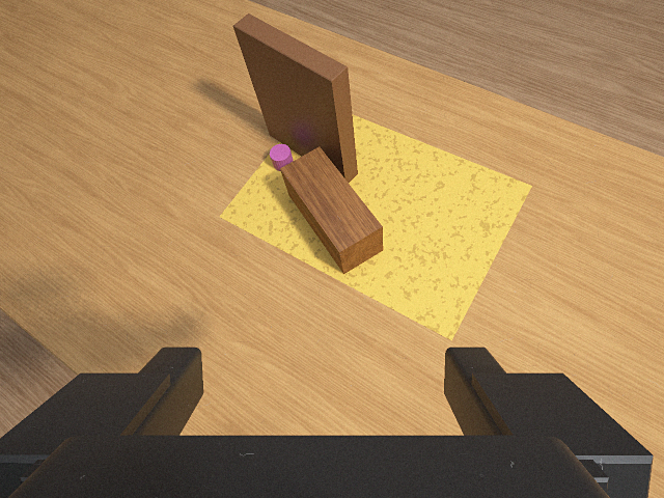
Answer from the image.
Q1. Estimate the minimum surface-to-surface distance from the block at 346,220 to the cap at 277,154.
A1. around 3.3 cm

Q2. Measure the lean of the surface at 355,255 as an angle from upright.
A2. around 0°

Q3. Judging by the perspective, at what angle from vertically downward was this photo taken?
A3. around 27°

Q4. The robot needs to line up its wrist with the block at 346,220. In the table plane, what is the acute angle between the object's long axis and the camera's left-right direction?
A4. around 59°

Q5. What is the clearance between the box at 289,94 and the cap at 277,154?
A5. around 0.8 cm

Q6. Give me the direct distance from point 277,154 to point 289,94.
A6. around 9.3 cm

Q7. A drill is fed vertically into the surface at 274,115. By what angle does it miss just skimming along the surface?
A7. around 0°

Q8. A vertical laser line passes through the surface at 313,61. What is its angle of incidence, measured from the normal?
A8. around 0°

